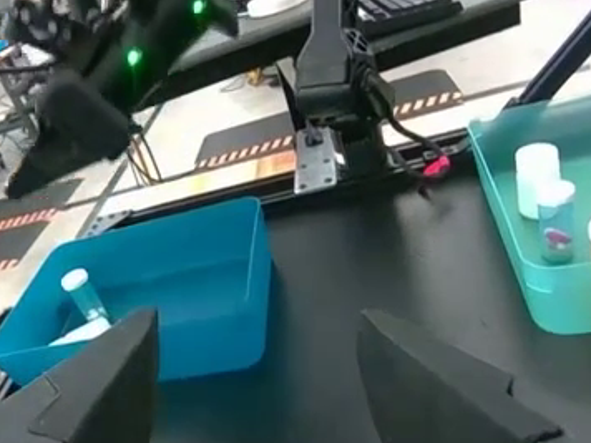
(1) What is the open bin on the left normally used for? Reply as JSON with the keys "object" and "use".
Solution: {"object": "open bin", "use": "holding and sorting small items"}
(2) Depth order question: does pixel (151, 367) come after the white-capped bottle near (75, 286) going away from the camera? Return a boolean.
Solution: False
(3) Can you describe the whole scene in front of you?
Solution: I'm looking over a dark work surface with a blue bin on the left and a teal bin on the right, each holding small containers. Parts of robotic equipment with cables rise behind the surface, and one dark piece at the upper left has green lights. Two dark gripper fingers reach in from the bottom, and a pale floor with dark mats edged in stripes shows in the background.
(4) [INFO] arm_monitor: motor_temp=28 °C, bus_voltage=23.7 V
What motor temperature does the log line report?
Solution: The log line reports a motor temperature of 28 °C.
